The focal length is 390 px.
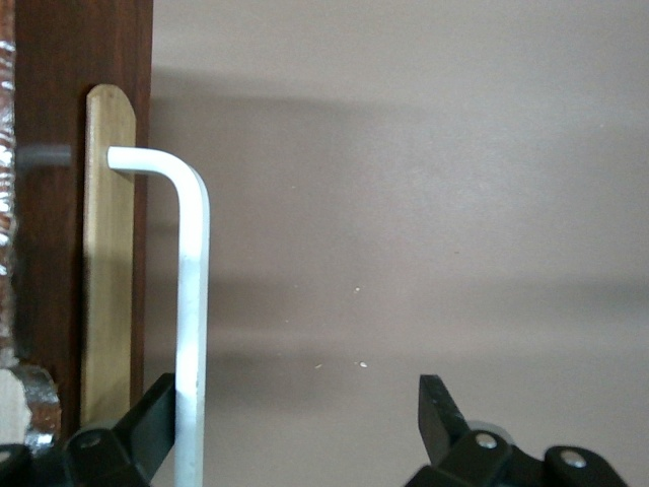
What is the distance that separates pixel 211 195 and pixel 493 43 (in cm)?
22.9

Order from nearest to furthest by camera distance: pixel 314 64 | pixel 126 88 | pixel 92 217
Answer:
pixel 92 217, pixel 126 88, pixel 314 64

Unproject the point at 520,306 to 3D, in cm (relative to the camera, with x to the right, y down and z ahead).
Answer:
(14.1, 4.3, 28.5)

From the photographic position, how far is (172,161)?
0.133m

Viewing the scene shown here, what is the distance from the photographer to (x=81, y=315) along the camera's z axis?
130mm

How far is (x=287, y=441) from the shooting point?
288mm

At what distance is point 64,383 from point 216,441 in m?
0.195

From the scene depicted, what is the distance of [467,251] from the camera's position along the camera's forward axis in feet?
0.930

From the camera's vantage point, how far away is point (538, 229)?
283 millimetres

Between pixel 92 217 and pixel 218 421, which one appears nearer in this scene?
pixel 92 217

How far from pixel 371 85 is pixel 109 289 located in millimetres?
221

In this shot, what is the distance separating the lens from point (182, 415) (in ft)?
0.446

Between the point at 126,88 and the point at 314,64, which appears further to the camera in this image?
the point at 314,64

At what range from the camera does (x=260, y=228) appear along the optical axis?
0.926 feet

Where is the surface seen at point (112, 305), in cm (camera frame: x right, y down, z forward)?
(-7.7, 2.1, 13.9)

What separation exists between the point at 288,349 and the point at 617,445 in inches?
9.98

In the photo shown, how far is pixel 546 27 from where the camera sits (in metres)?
0.278

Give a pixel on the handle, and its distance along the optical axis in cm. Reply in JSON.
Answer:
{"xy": [191, 305], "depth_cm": 13.2}
